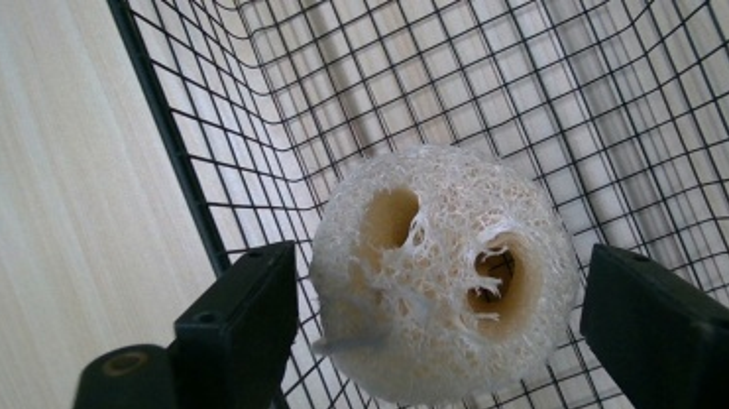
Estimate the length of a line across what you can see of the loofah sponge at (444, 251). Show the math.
Actual size ≈ 5.8 cm
Edges: (444, 148), (444, 402)
Apparent size = 402 - 148 = 254 px
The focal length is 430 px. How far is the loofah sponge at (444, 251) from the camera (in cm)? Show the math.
Depth = focal length × actual size / apparent size = 430 × 5.8 / 254 = 9.8 cm
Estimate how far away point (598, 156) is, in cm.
16.6
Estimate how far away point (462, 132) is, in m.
0.173
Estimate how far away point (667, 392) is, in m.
0.070
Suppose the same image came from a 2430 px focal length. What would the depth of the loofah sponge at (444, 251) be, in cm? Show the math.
Depth = focal length × actual size / apparent size = 2430 × 5.8 / 254 = 55.5 cm
